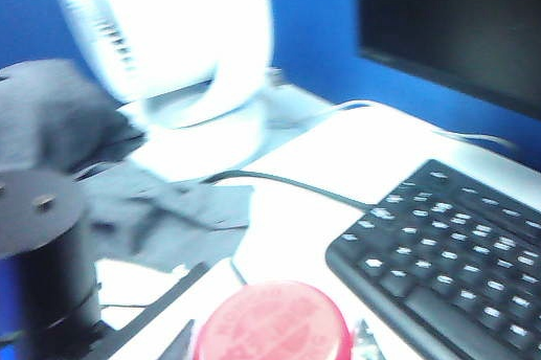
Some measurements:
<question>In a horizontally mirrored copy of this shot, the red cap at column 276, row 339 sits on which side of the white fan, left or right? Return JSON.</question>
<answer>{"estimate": "left"}</answer>
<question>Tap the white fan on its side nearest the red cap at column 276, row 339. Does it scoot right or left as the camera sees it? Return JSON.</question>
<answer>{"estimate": "left"}</answer>
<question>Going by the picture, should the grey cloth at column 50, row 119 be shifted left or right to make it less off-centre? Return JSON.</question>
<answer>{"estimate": "right"}</answer>
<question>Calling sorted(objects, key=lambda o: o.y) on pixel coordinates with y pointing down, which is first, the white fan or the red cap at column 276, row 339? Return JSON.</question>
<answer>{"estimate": "the white fan"}</answer>
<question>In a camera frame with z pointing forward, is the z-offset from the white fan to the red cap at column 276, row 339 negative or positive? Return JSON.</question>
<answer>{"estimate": "negative"}</answer>
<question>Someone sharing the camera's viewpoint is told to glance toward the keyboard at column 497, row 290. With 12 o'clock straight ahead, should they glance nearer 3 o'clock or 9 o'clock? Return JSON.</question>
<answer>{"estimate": "3 o'clock"}</answer>
